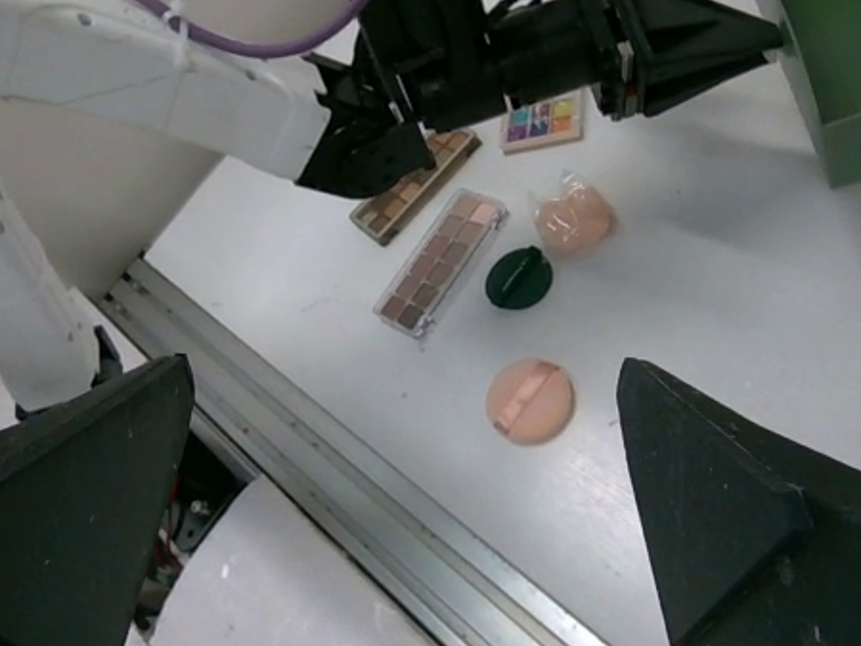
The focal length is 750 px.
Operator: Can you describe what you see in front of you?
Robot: A white tabletop holds several makeup items, including palettes and round puff-like pieces, one of them wrapped in clear plastic. A white and black robot arm reaches across the top of the view, with a green container at the upper right. A metal rail runs along the table's edge, and dark gripper fingers show at both sides.
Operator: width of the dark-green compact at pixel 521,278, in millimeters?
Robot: about 53 mm
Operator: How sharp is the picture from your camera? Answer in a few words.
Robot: Slightly soft and grainy
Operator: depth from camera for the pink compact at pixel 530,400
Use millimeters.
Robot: about 503 mm
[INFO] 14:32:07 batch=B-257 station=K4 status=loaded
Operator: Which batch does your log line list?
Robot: Batch B-257
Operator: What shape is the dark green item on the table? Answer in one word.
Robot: Round
